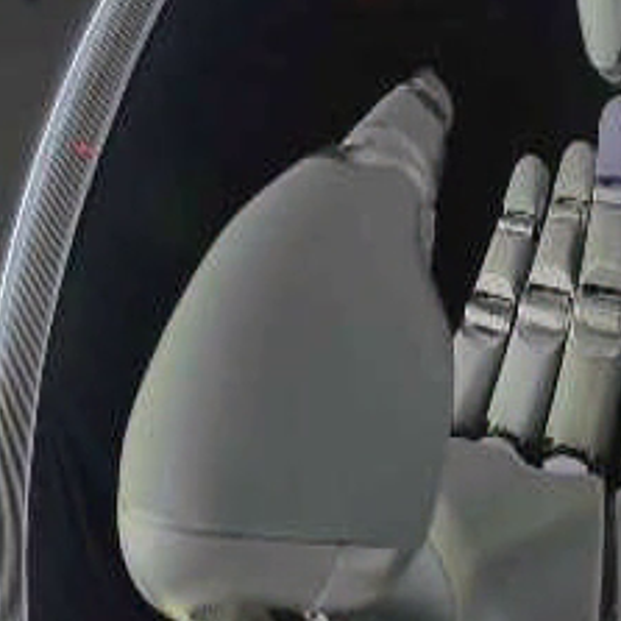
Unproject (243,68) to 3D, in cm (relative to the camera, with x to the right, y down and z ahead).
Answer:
(-19.0, -48.2, 87.8)

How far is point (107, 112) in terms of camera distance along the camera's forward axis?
111.6 centimetres

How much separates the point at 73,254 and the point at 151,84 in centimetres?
50.0

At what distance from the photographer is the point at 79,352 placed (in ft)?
3.36

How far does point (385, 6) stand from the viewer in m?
0.70

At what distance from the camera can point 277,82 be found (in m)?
0.81

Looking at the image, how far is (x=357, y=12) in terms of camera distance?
2.414 feet

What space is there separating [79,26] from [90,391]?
3.023 feet

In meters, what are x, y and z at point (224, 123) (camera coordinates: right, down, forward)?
(-0.223, -0.353, 0.870)

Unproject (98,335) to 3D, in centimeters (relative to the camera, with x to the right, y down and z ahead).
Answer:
(-58.6, 7.5, 98.8)

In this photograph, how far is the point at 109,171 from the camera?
1.10 metres

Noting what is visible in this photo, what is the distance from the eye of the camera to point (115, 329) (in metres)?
0.95

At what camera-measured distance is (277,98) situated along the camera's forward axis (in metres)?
0.80

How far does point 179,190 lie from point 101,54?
599mm

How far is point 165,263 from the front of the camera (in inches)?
34.95

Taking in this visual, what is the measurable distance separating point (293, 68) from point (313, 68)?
57mm
